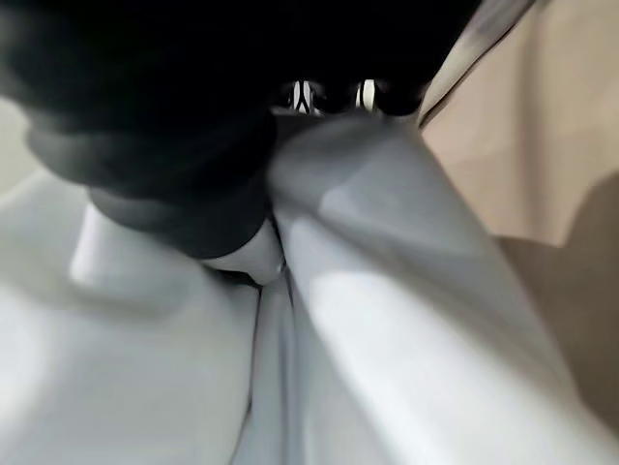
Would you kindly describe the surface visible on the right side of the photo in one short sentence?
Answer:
It is a plain beige surface with a darker shadow across part of it.
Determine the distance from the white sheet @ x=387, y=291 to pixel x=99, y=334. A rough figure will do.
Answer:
~8 cm
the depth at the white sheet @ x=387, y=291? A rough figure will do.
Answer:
~8 cm
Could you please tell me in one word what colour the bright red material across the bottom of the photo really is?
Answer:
White
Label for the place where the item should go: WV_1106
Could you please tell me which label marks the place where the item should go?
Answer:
WV_1106
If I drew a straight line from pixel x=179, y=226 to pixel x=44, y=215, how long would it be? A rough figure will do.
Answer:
~5 cm
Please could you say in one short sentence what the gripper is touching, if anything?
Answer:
The gripper appears to be touching a smooth, pale, folded material.
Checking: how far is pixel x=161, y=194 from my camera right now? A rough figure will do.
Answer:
~7 cm
